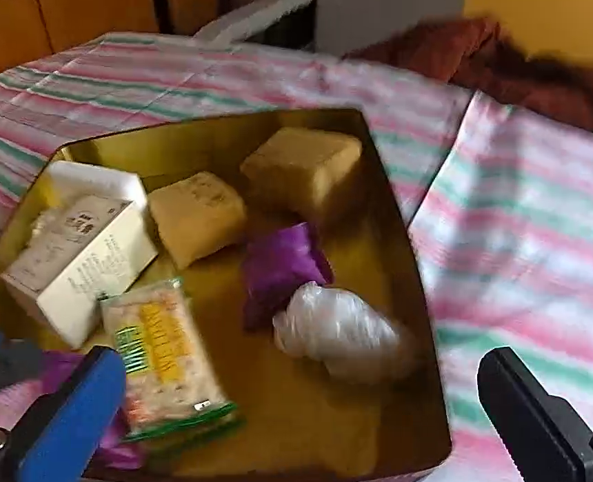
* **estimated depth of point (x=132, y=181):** 276 millimeters
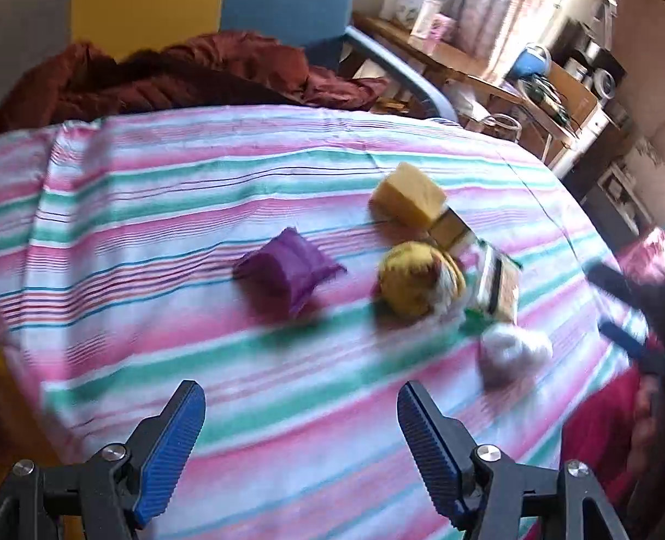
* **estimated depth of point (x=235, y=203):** 270 millimeters
